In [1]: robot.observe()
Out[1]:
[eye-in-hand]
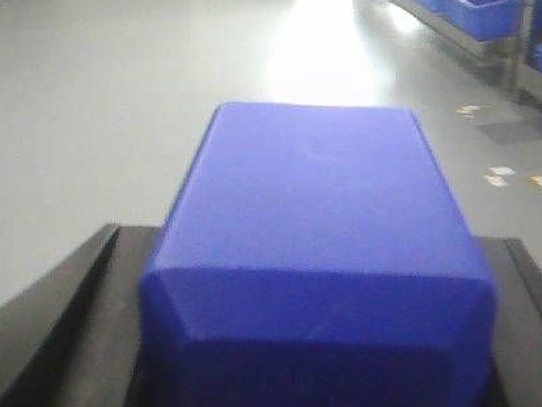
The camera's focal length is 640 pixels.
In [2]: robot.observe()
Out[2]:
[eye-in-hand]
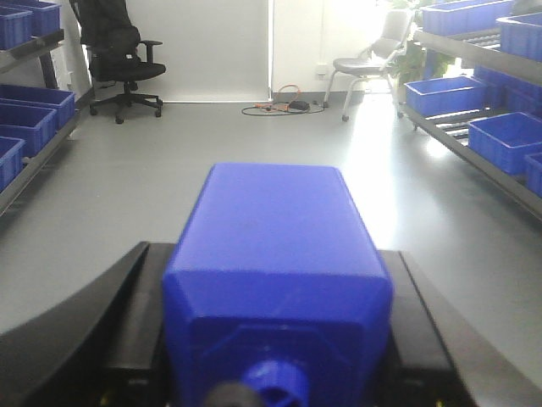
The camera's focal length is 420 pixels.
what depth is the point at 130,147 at Around 300 cm.
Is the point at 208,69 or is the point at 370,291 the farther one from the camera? The point at 208,69.
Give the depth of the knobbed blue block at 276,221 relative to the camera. Around 10 cm.
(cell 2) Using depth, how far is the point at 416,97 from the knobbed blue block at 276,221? Around 313 cm.
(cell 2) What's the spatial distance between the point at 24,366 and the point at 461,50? Around 279 cm.
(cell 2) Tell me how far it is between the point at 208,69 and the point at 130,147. Around 127 cm.
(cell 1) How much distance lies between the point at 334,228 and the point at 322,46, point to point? Around 327 cm.
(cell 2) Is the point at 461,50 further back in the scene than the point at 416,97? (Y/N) N.
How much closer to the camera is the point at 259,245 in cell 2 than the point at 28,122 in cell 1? 243 cm.
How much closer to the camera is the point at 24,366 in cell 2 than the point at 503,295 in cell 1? 3 cm.
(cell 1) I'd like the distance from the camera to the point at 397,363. Around 8 cm.
